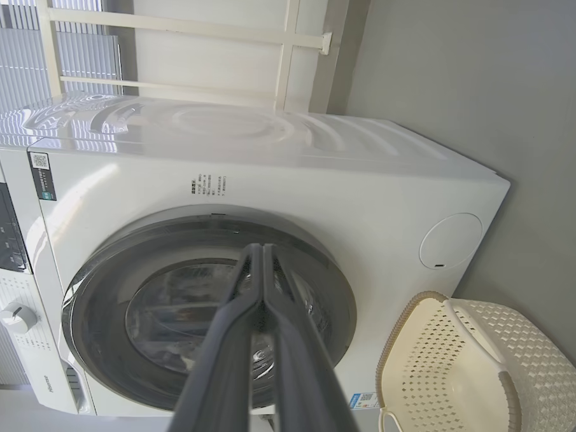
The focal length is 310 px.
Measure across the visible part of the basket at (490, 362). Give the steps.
Real span ≈ 27.4 cm
Edge pixels: (379, 362), (569, 362)
Span in pixels = 569 - 379 = 190 px
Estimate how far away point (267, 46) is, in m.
1.057
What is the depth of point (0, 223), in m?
0.415
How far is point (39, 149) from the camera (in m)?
0.371
